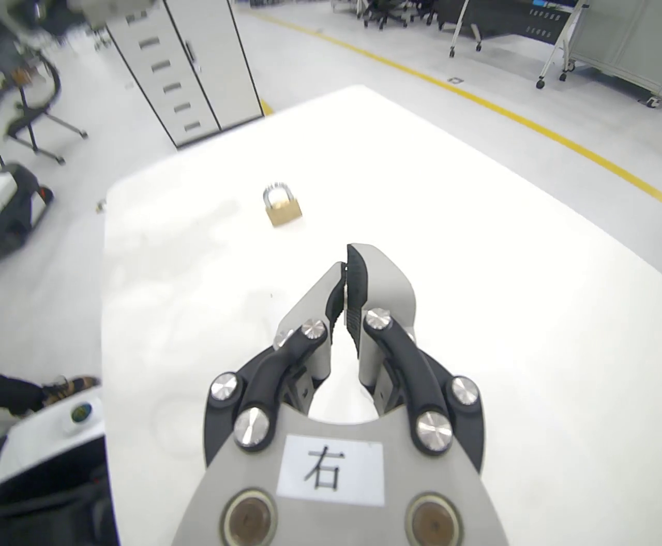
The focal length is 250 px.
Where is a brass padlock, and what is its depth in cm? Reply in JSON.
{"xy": [283, 211], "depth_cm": 34.1}
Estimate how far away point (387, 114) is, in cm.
47.9
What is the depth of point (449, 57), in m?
2.471
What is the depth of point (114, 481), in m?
0.201
